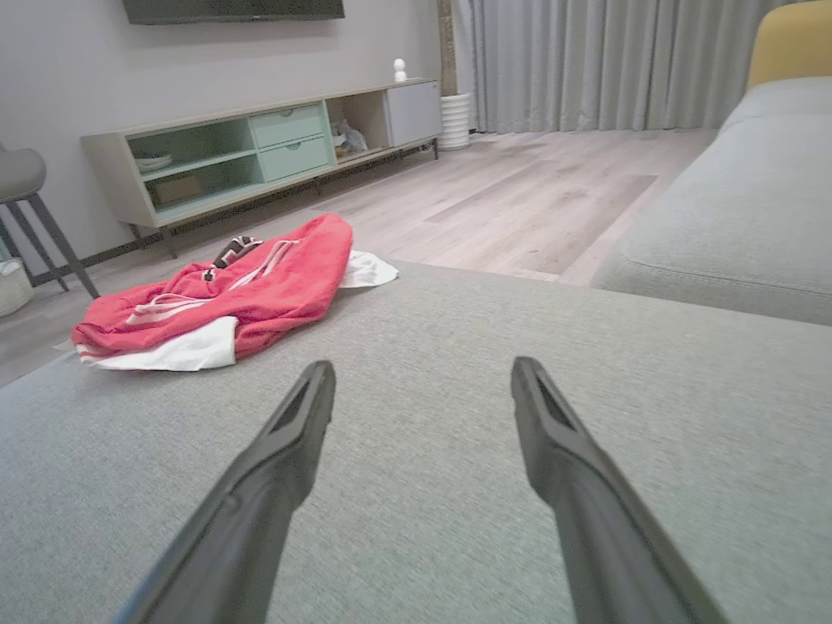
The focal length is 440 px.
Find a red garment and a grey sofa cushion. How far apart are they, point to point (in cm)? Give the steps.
Red garment: pixel (147, 314), depth ≈ 36.1 cm
Grey sofa cushion: pixel (791, 433), depth ≈ 20.8 cm
Gap in the image plane ≈ 40.9 cm
Depth gap = 36.1 − 20.8 = 15.3 cm
Distance = √(gap in the image plane² + depth gap²) = √(40.9² + 15.3²) = 43.7 cm
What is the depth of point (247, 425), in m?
0.274
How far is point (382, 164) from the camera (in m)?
3.114
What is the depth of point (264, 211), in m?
2.327
